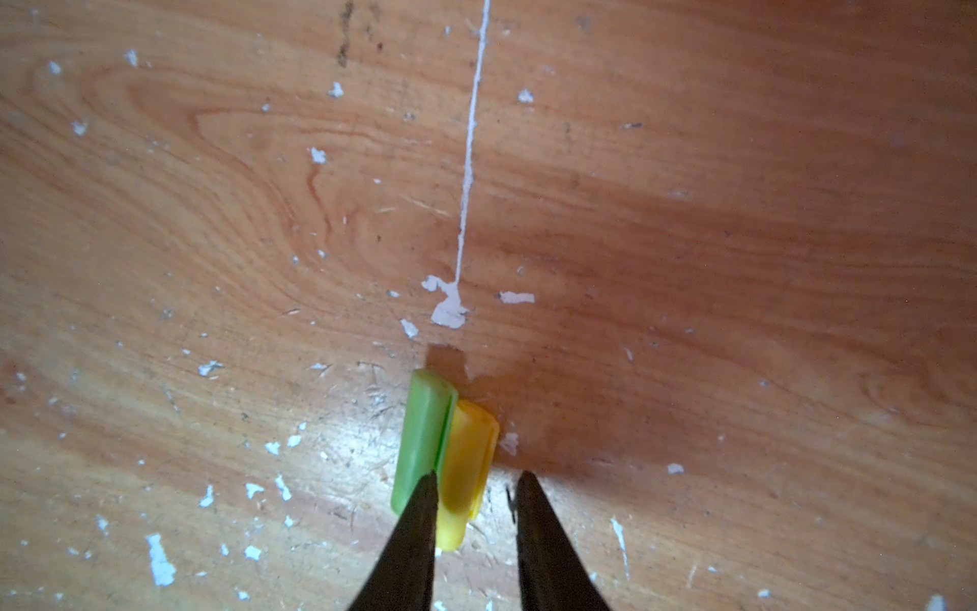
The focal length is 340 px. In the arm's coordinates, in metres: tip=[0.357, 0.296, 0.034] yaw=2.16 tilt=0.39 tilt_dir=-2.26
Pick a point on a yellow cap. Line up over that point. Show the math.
Yellow cap: pixel (468, 465)
Spot straight below the gripper: (475, 480)
Gap right in the picture: about -0.002 m
Gap up in the picture: about 0.004 m
Picture right, in the arm's axes = (cos(yaw), sin(yaw)) = (cos(2.16), sin(2.16)) = (-0.556, 0.831)
Picture up, in the arm's axes = (-sin(yaw), cos(yaw)) = (-0.831, -0.556)
Move = gap right * picture right + gap up * picture up = -0.002 * (-0.556, 0.831) + 0.004 * (-0.831, -0.556) = (-0.002, -0.004) m
New position = tip + move = (0.357, 0.296) + (-0.002, -0.004) = (0.355, 0.292) m
Distance to move = sqrt((-0.002)^2 + (-0.004)^2) = 0.004 m
Lined up to begin with (within 0.02 m)? 0.004 < 0.02, so yes
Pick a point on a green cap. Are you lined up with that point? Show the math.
Green cap: pixel (423, 433)
Spot straight below the gripper: (475, 480)
Gap right in the picture: about -0.016 m
Gap up in the picture: about 0.012 m
Picture right, in the arm's axes = (cos(yaw), sin(yaw)) = (cos(2.16), sin(2.16)) = (-0.556, 0.831)
Picture up, in the arm's axes = (-sin(yaw), cos(yaw)) = (-0.831, -0.556)
Move = gap right * picture right + gap up * picture up = -0.016 * (-0.556, 0.831) + 0.012 * (-0.831, -0.556) = (-0.001, -0.020) m
New position = tip + move = (0.357, 0.296) + (-0.001, -0.020) = (0.356, 0.276) m
Distance to move = sqrt((-0.001)^2 + (-0.020)^2) = 0.02002 m
Lined up (within 0.02 m)? 0.02002 >= 0.02, so no
